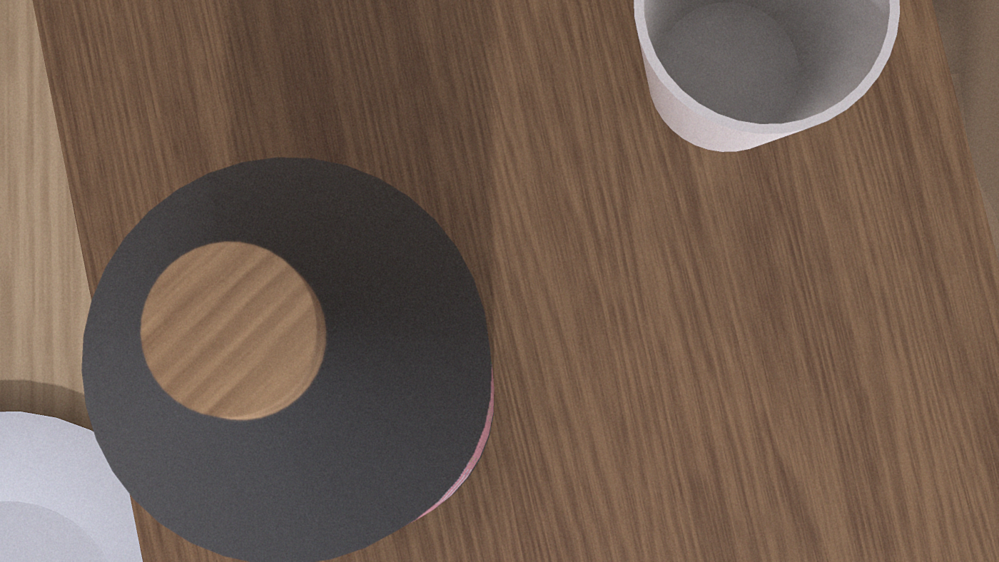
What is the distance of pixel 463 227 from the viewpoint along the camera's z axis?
0.61 m

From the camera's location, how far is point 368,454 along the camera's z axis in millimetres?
343

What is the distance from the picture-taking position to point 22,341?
853mm

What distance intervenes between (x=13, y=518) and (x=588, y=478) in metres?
0.36

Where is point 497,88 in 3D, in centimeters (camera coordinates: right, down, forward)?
(-0.1, -6.8, 61.6)

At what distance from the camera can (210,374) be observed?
0.29 meters

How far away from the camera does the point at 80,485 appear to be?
83.5cm

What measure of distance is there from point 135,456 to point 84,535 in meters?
0.51

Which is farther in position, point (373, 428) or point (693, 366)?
point (693, 366)

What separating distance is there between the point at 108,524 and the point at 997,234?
0.46 metres

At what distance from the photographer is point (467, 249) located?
24.02 inches

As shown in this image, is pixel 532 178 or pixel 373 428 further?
pixel 532 178

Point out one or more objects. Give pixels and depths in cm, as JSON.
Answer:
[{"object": "bottle", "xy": [288, 361], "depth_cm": 29.4}]

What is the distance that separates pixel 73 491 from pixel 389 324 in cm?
53.9

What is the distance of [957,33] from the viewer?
0.87 m

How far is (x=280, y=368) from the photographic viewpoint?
0.29 m

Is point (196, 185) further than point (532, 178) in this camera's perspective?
No

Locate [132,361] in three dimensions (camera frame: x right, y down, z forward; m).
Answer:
(-0.072, 0.016, 0.339)
